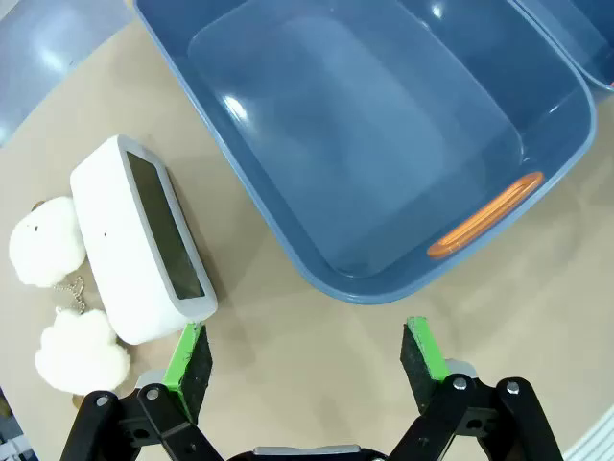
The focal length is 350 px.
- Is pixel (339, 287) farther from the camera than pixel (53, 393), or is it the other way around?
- Pixel (53, 393) is more distant.
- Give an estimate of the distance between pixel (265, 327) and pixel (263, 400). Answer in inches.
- Estimated: 2.2 inches.
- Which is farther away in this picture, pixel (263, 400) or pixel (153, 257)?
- Looks like pixel (263, 400).
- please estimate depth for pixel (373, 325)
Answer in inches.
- Approximately 9.3 inches.
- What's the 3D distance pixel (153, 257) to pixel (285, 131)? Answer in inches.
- Approximately 5.2 inches.
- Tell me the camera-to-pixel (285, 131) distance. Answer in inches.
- 9.9 inches.
